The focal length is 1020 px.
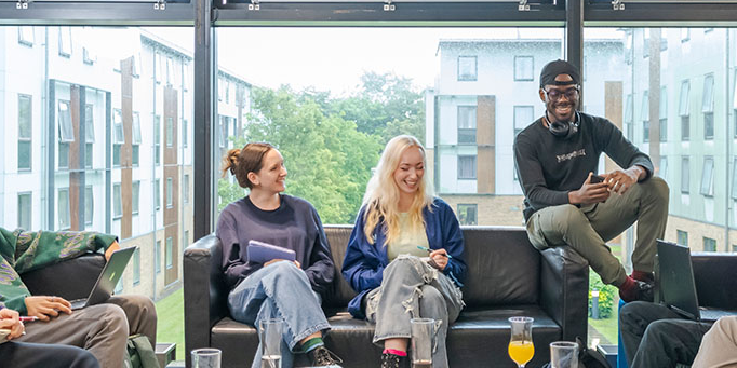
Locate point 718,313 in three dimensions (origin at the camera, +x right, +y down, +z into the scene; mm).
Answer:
(1399, 518, 4014)

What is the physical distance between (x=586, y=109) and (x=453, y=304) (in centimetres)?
150

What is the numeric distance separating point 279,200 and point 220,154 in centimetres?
84

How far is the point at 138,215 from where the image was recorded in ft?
17.4

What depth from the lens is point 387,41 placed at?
5.24 meters

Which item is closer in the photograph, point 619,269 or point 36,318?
point 36,318

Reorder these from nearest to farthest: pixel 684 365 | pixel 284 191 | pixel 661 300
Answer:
1. pixel 684 365
2. pixel 661 300
3. pixel 284 191

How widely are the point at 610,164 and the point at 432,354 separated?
2.06 metres

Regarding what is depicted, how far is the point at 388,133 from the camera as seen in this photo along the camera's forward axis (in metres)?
5.31

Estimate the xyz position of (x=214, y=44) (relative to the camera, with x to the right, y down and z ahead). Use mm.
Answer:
(-768, -696, 5192)

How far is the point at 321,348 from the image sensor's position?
12.6 feet

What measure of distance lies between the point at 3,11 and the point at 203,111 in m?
1.06

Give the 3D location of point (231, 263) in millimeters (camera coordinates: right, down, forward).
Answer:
(-575, 338, 4331)

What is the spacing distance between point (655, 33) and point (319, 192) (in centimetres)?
189

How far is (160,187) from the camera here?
5311 mm

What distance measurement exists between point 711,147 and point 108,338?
3194 millimetres

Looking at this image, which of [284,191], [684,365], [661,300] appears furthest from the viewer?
[284,191]

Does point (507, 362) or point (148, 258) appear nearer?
point (507, 362)

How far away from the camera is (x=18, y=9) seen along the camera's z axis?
508 centimetres

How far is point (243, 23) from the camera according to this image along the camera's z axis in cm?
515

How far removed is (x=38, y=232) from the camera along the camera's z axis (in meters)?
3.99

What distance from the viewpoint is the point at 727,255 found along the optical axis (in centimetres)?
426
